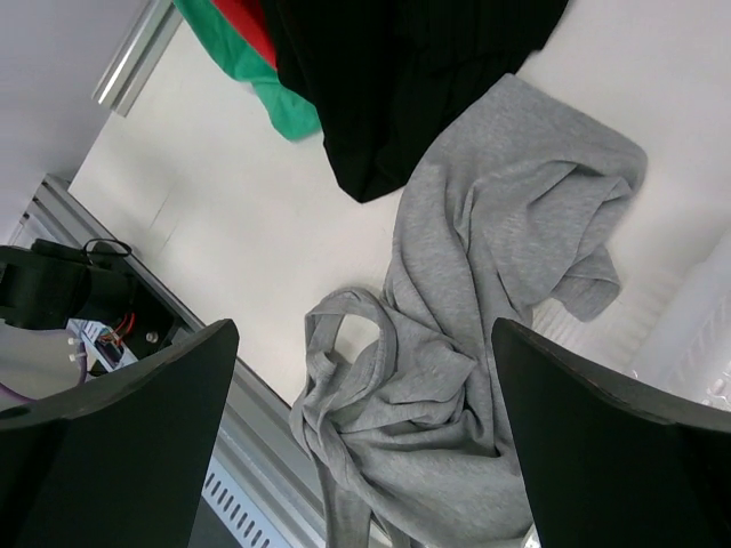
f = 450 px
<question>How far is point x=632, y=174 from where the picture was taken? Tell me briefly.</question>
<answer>The distance from the camera to point x=632, y=174 is 0.330 meters.</answer>
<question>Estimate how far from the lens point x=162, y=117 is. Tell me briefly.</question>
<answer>Measured from the camera, point x=162, y=117 is 0.603 meters away.</answer>
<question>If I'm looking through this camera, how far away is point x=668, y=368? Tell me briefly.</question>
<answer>Along the camera's viewing axis, point x=668, y=368 is 0.218 meters out.</answer>
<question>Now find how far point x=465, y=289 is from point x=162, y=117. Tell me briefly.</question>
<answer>The actual distance between point x=162, y=117 and point x=465, y=289 is close to 0.497 meters.</answer>
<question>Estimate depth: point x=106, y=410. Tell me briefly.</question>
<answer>Point x=106, y=410 appears at a camera distance of 0.079 meters.</answer>
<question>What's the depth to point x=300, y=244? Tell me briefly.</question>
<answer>Seen from the camera, point x=300, y=244 lies at a depth of 0.457 meters.</answer>
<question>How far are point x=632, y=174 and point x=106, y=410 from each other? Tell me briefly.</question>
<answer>The estimated distance from point x=106, y=410 to point x=632, y=174 is 0.365 meters.</answer>
